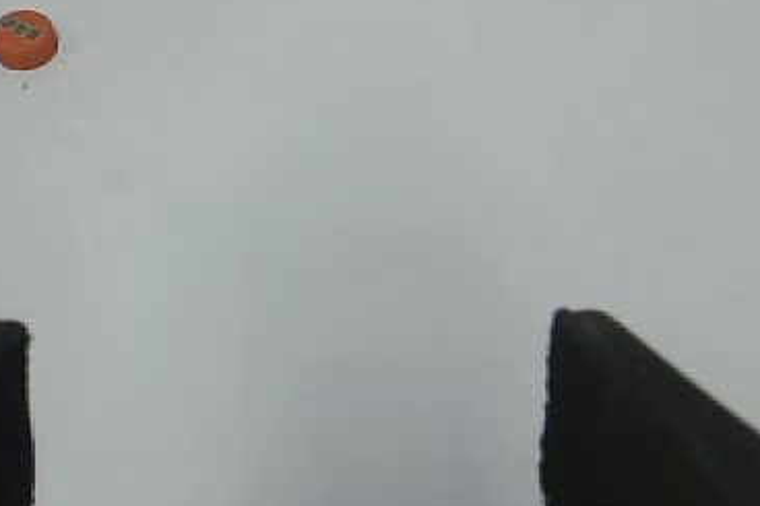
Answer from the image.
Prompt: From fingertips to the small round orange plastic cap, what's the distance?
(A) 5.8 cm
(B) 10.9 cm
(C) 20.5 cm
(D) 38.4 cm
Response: (D) 38.4 cm

